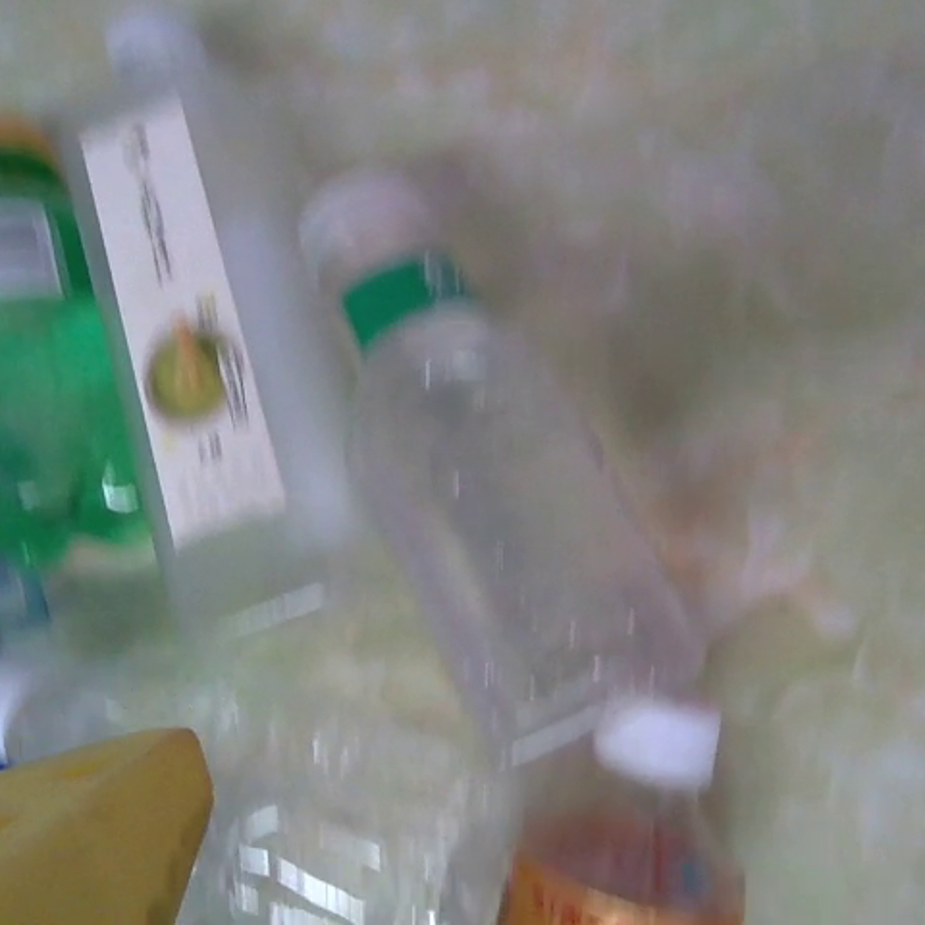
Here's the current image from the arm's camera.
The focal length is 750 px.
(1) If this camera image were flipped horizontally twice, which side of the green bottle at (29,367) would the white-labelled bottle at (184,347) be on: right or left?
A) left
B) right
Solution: B)
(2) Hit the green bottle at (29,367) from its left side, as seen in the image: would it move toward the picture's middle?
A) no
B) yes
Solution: B)
